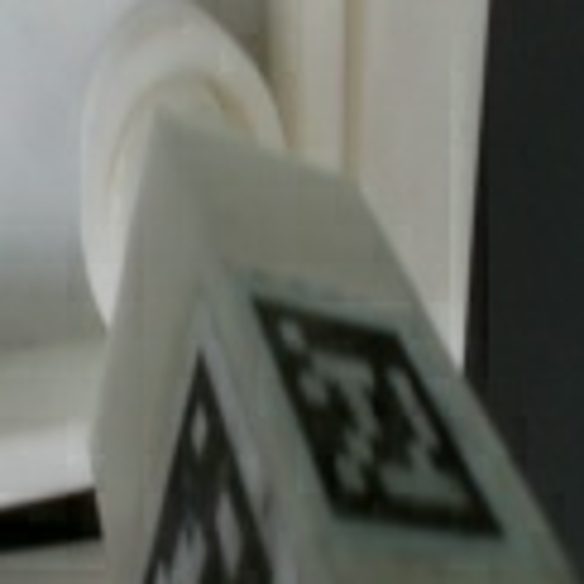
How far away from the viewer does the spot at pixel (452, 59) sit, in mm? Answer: It's 124 mm away.
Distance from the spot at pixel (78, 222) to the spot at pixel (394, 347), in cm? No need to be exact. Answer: Best guess: 7 cm.
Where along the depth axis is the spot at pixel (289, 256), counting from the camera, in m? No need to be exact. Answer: I'd estimate 0.08 m.
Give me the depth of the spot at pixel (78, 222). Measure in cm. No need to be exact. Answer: It's roughly 14 cm from the lens.
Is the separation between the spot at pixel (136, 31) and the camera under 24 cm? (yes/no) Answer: Yes
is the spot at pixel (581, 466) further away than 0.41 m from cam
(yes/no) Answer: No
